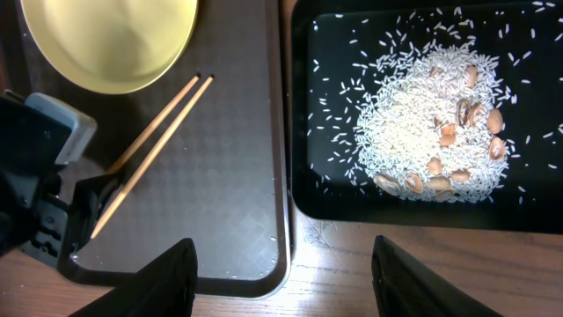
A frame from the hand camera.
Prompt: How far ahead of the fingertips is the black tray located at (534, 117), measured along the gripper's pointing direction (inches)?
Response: Approx. 6.2 inches.

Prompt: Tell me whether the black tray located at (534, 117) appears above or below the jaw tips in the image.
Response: In the image, the black tray located at (534, 117) is above the jaw tips.

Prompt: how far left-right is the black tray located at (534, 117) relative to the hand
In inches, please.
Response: From here, 8.3 inches right.

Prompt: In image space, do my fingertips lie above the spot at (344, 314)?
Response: Yes.

